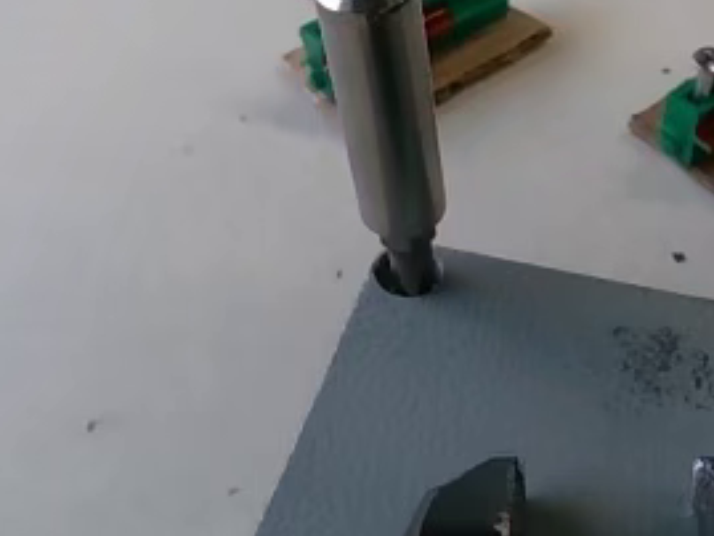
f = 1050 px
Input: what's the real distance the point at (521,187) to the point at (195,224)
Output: 6.2 centimetres
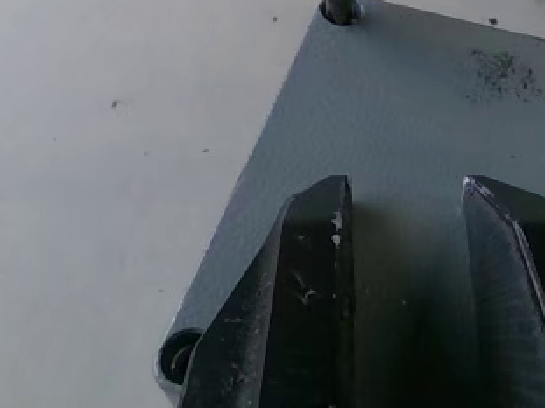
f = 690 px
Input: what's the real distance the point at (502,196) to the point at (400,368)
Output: 2.6 centimetres
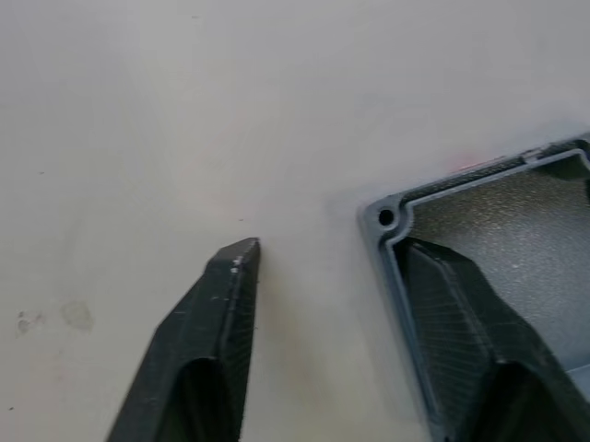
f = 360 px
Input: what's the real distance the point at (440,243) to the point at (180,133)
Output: 7.8 centimetres
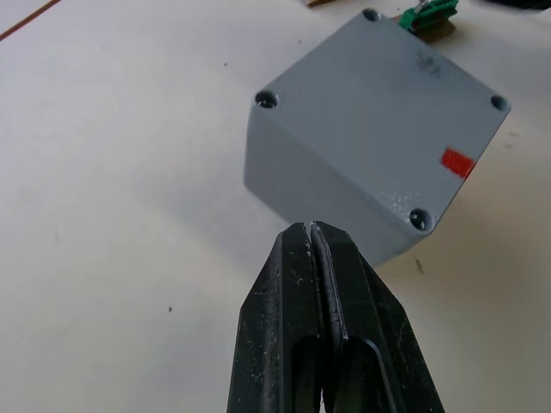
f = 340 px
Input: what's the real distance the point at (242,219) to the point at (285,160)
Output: 4.3 centimetres
